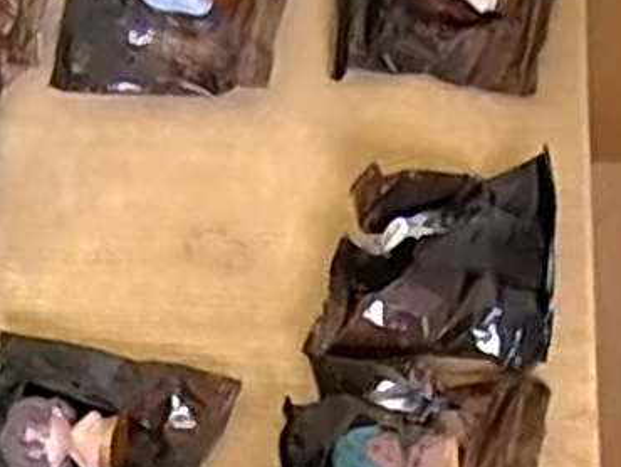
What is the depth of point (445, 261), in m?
0.36
